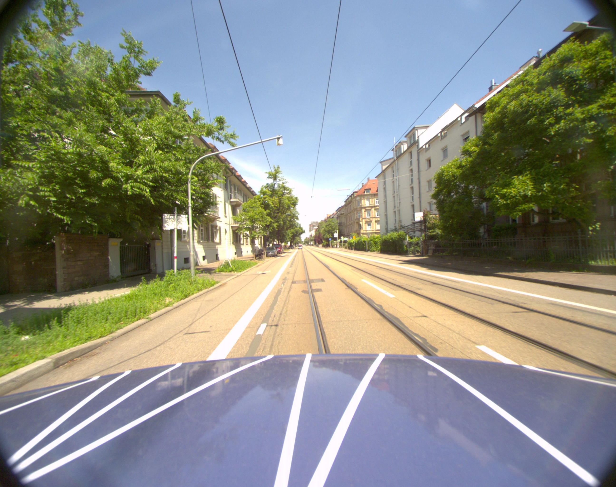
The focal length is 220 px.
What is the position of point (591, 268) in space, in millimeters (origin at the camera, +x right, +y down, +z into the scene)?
(10971, 873, 8416)

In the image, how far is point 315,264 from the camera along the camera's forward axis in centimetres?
1700

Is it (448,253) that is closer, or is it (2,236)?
(2,236)

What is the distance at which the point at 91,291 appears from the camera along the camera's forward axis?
8.77m

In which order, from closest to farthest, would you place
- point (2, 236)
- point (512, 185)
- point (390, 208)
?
point (2, 236) < point (512, 185) < point (390, 208)

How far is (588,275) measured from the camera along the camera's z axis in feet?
25.8

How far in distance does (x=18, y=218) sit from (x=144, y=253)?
751 cm

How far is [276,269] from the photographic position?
1567cm

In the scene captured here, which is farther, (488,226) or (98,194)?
(488,226)

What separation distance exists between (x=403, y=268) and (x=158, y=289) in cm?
1200

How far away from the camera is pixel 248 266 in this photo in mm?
16226

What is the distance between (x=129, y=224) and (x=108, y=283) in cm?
307

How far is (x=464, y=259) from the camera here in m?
15.0

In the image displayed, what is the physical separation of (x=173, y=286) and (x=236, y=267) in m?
5.79

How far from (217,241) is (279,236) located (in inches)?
927

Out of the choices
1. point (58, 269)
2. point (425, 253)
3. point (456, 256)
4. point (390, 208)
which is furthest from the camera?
point (390, 208)

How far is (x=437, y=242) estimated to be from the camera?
18038 mm

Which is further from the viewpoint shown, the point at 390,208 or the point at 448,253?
the point at 390,208

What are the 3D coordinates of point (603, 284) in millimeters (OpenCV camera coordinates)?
(9069, 1187, 6663)

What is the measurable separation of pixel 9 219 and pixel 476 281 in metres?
15.6

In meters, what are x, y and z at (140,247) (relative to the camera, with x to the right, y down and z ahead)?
(-10.53, 0.08, 13.51)

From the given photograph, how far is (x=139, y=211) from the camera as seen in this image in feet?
31.1

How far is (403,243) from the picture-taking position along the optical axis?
76.5 ft
